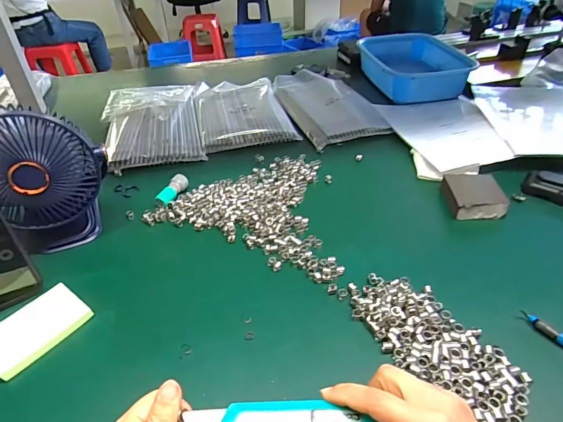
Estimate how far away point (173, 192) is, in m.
0.577
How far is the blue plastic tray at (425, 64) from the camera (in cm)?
92.3
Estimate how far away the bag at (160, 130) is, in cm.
78.6
